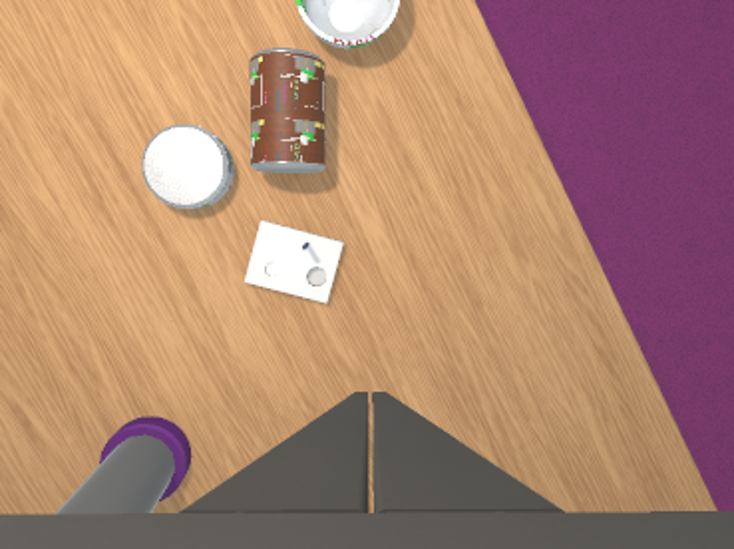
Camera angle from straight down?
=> 9°
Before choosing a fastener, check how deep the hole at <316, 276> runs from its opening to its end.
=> 1.0 centimeters
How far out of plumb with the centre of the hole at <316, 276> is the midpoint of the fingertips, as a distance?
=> 3.8 centimeters
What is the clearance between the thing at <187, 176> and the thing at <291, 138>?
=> 2.5 centimeters
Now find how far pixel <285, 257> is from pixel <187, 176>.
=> 12.8 centimeters
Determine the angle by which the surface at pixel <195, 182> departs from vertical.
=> 90°
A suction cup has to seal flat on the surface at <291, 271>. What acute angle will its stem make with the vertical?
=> 0°
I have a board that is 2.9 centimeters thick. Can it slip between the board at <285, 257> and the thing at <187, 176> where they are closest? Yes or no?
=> yes
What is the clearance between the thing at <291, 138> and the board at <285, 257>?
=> 5.2 centimeters
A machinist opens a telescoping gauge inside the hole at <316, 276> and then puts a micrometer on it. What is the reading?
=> 2.2 centimeters
